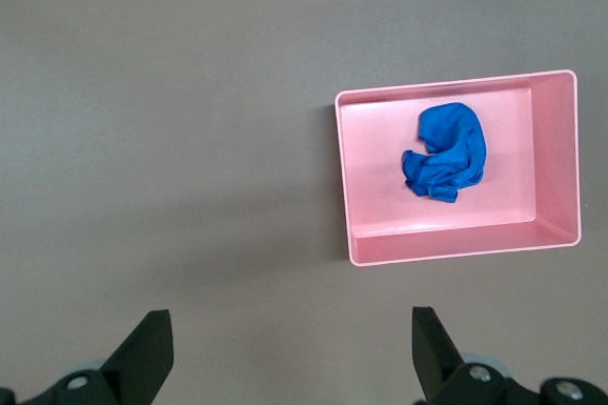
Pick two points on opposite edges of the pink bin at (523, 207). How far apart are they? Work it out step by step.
Physical size ≈ 33.0 cm
Opposite edges: (343, 179), (578, 157)
Apparent size = √((578 - 343)² + (179 - 157)²) = 236 px
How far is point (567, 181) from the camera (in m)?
0.568
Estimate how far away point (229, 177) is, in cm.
65.1
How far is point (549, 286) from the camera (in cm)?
66.3
